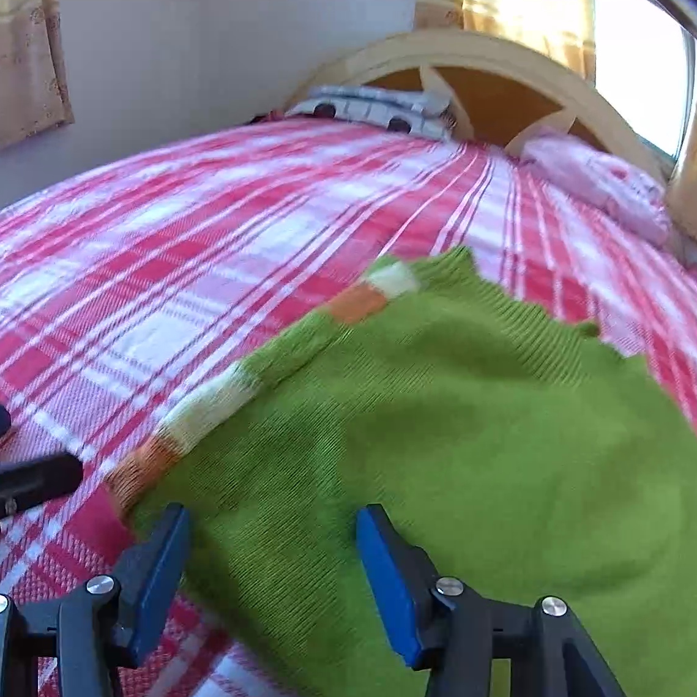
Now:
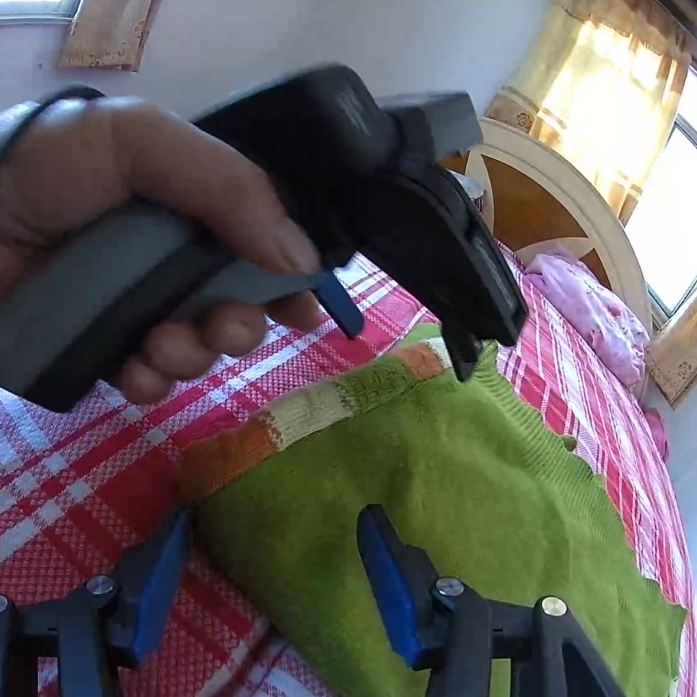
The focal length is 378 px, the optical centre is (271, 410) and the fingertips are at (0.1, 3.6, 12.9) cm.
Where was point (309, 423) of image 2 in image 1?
[208, 419]
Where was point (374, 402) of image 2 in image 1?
[284, 370]
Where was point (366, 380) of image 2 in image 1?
[272, 350]
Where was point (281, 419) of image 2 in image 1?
[177, 426]
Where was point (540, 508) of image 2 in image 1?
[559, 421]
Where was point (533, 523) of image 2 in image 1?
[553, 442]
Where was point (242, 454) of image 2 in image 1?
[147, 472]
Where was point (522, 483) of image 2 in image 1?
[530, 397]
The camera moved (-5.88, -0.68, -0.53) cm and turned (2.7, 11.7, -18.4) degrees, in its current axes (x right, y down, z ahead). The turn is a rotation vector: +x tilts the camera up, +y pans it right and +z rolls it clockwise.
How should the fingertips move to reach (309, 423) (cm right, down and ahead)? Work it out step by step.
Match in image 1: (208, 419)
Lens distortion: small
Without the rotation = (208, 419) rotated by (-2.7, -11.7, 18.4) degrees = (123, 403)
Parallax in x = 123 − 309 = -186 px
Pixels from centre = 123 − 271 = -148 px
Depth = (focal length × move right − pixels from centre × move ahead) / parallax = (378 × (-5.88) − (-148) × (-0.53)) / (-186) = (-2222.64 − 78.44) / (-186) = -2301.08 / (-186) = 12.4 cm
Right of the camera = (x − centre x) × depth / focal length = (309 − 271) × 12.4 / 378 = 1.2 cm
Down from the camera = (y − centre y) × depth / focal length = (423 − 410) × 12.4 / 378 = 0.4 cm
Offset = (right, down, depth) − fingertips = (1.2, 0.4, 12.4) − (0.1, 3.6, 12.9) = (1.1, -3.2, -0.5) cm
Is that point where the fingertips would close? no
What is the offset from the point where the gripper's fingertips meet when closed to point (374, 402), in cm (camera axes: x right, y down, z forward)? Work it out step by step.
Match in image 1: (284, 370)
Lens distortion: small
Without the rotation = (284, 370) rotated by (-2.7, -11.7, 18.4) degrees = (217, 381)
Parallax in x = 217 − 374 = -157 px
Pixels from centre = 217 − 271 = -54 px
Depth = (focal length × move right − pixels from centre × move ahead) / parallax = (378 × (-5.88) − (-54) × (-0.53)) / (-157) = (-2222.64 − 28.62) / (-157) = -2251.26 / (-157) = 14.3 cm
Right of the camera = (x − centre x) × depth / focal length = (374 − 271) × 14.3 / 378 = 3.9 cm
Down from the camera = (y − centre y) × depth / focal length = (402 − 410) × 14.3 / 378 = -0.3 cm
Offset = (right, down, depth) − fingertips = (3.9, -0.3, 14.3) − (0.1, 3.6, 12.9) = (3.8, -3.9, 1.4) cm
Is that point where the fingertips would close? no
